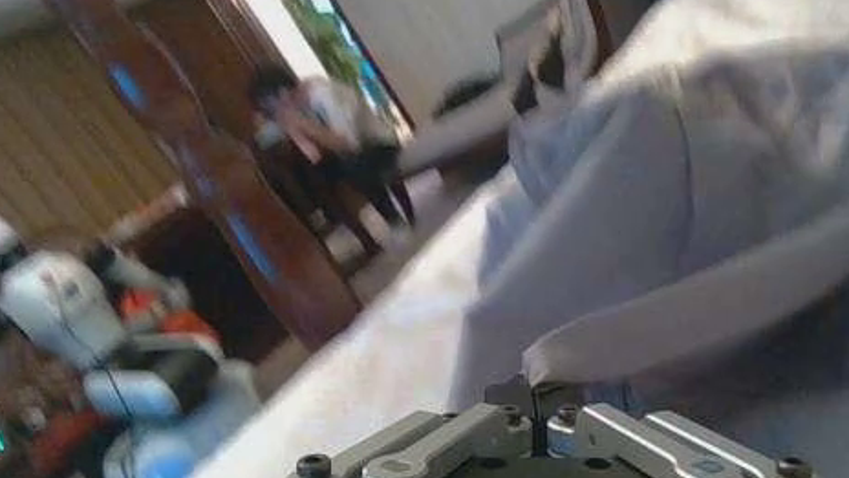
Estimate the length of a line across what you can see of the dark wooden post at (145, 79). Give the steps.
Actual size ~ 7.2 cm
Opposite edges: (122, 98), (171, 60)
Size in the image = sqrt((171 - 122)**2 + (98 - 60)**2) = 62 px
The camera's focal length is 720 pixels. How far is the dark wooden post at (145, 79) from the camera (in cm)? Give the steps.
Depth = focal length * actual size / size in the image = 720 * 7.2 / 62 = 83.6 cm
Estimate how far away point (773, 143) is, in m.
0.299
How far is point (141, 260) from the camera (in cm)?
301.0
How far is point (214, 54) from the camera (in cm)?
480.5
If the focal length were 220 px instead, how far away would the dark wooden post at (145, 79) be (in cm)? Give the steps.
Depth = focal length * actual size / size in the image = 220 * 7.2 / 62 = 25.5 cm
